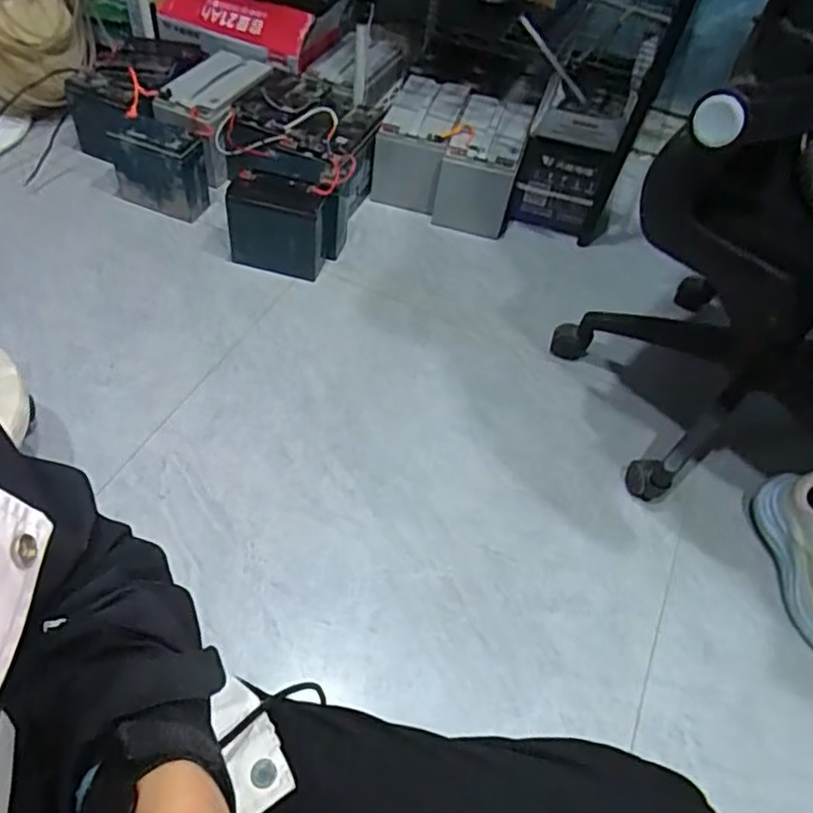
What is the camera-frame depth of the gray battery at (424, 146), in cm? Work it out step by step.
Opposite edges: (431, 78), (390, 206)
True size across the view ≈ 30.4 cm
Size in pixels = √((431 - 390)² + (206 - 78)²) = 134 px
Focal length ≈ 650 px
Distance = focal length × true size / size in pixels = 650 × 30.4 / 134 = 147.5 cm
